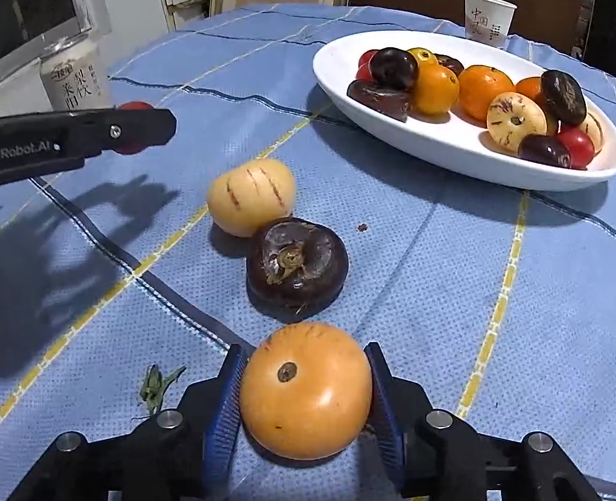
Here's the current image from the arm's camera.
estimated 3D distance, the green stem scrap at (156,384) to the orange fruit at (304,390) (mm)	65
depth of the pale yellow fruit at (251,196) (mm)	142
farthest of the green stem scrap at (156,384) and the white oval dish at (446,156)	white oval dish
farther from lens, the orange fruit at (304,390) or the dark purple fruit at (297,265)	dark purple fruit
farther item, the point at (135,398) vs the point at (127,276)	point at (127,276)
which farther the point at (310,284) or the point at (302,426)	point at (310,284)
